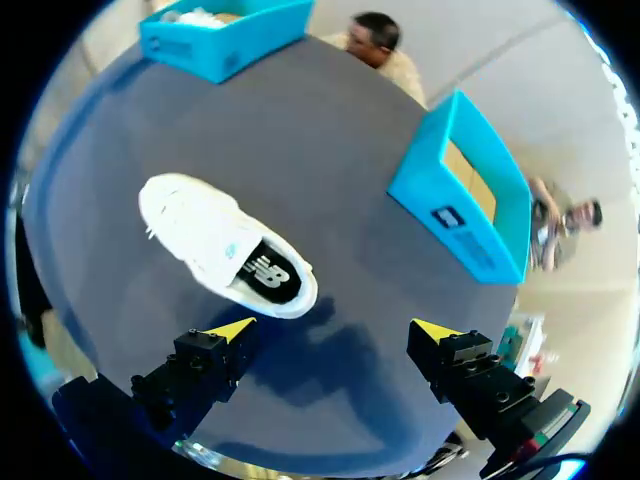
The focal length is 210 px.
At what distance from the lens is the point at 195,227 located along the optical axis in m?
0.18

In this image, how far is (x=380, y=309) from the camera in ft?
1.16

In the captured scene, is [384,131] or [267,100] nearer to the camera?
[267,100]

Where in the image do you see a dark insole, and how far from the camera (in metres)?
[265, 275], 0.259 metres

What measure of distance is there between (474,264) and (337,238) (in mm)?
330

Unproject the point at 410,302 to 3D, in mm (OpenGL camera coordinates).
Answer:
(147, -109, -378)

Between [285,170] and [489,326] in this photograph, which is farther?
[489,326]

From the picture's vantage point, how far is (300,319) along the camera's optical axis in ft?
1.01

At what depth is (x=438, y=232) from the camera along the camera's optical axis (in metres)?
0.39

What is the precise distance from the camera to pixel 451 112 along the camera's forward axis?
0.29m

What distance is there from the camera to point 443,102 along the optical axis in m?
0.36

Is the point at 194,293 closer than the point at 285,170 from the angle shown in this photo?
Yes

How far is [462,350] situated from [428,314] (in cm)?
37.9

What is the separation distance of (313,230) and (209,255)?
0.563 ft

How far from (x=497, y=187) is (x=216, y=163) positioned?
729 mm

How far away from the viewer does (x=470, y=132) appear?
0.41 meters

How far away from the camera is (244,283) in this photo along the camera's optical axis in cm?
24.4

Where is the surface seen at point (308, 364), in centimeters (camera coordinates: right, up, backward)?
(-4.2, -19.3, -30.3)
